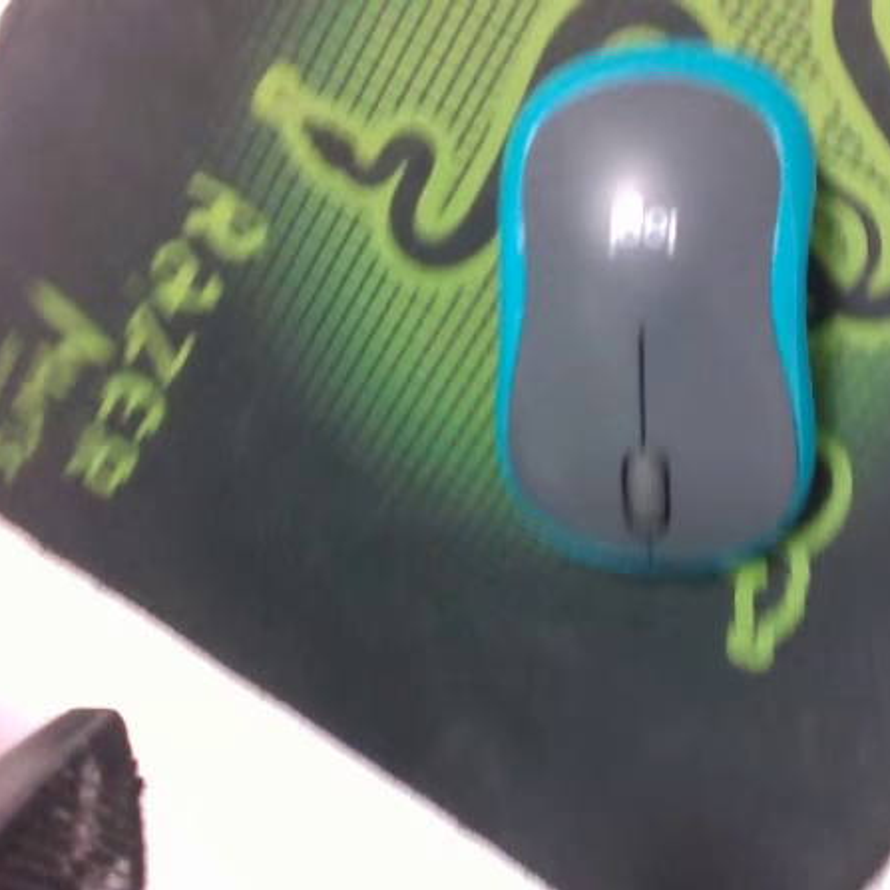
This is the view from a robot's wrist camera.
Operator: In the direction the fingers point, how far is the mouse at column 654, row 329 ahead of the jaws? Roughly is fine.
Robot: roughly 10 centimetres
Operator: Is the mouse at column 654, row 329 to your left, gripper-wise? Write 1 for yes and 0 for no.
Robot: 0
